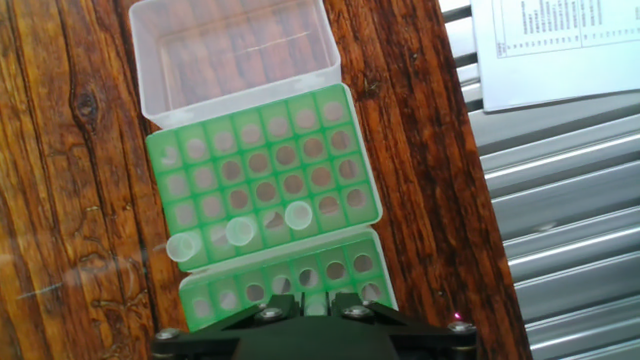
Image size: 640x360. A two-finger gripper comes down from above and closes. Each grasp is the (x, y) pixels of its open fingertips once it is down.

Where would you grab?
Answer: [[278, 190], [321, 238]]

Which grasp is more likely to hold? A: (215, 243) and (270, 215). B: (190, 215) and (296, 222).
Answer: A

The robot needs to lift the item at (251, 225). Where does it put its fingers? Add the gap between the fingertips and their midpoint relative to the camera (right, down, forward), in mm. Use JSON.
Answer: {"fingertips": [[228, 200], [257, 259]], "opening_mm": 37, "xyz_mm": [-46, 31, 257]}

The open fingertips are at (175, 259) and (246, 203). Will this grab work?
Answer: No

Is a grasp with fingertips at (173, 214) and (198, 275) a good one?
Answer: Yes

